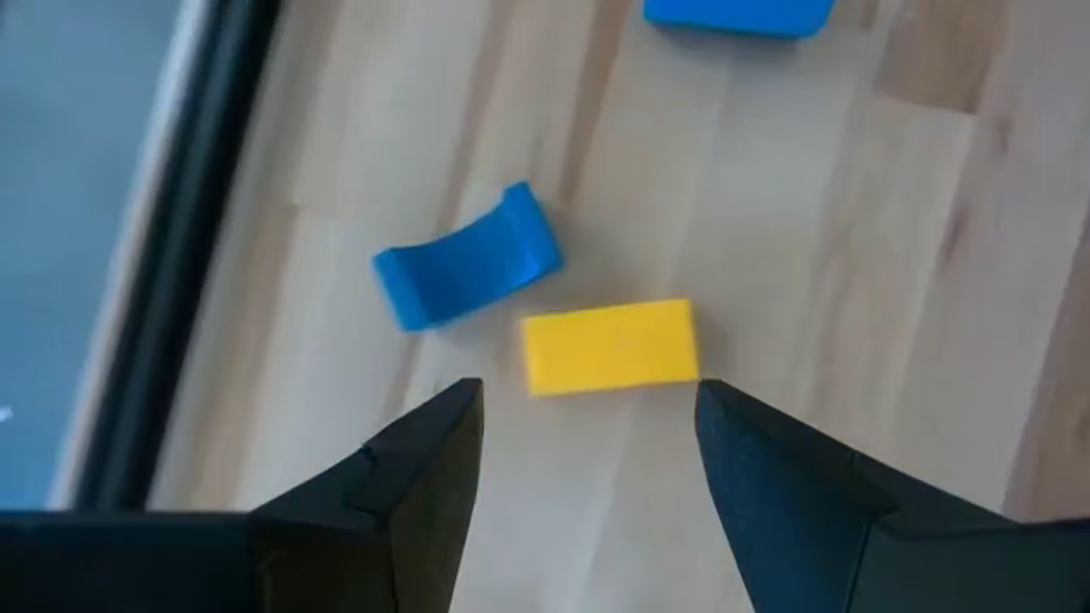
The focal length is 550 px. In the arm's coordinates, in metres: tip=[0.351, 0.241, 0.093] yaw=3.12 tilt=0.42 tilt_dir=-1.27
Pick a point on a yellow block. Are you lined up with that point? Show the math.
Yellow block: pixel (622, 346)
Going straight down, the gripper lands at: (612, 377)
Offset right in the image ≈ 0.004 m
Offset up in the image ≈ 0.011 m
Image right, in the arm's axes = (cos(yaw), sin(yaw)) = (cos(3.12), sin(3.12)) = (-1.000, 0.022)
Image up, in the arm's axes = (-sin(yaw), cos(yaw)) = (-0.022, -1.000)
Move = offset right × image right + offset up × image up = 0.004 × (-1.000, 0.022) + 0.011 × (-0.022, -1.000) = (-0.004, -0.011) m
Target = tip + move = (0.351, 0.241) + (-0.004, -0.011) = (0.347, 0.230) m
Distance to move = √((-0.004)² + (-0.011)²) = 0.012 m
Lined up (within 0.02 m)? 0.012 < 0.02, so yes
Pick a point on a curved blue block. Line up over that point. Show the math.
Curved blue block: pixel (448, 274)
Going straight down, the gripper lands at: (612, 377)
Offset right in the image ≈ -0.061 m
Offset up in the image ≈ 0.038 m
Image right, in the arm's axes = (cos(yaw), sin(yaw)) = (cos(3.12), sin(3.12)) = (-1.000, 0.022)
Image up, in the arm's axes = (-sin(yaw), cos(yaw)) = (-0.022, -1.000)
Move = offset right × image right + offset up × image up = -0.061 × (-1.000, 0.022) + 0.038 × (-0.022, -1.000) = (0.060, -0.039) m
Target = tip + move = (0.351, 0.241) + (0.060, -0.039) = (0.411, 0.202) m
Distance to move = √(0.060² + (-0.039)²) = 0.072 m
Lined up before the move (within 0.02 m)? 0.072 ≥ 0.02, so no
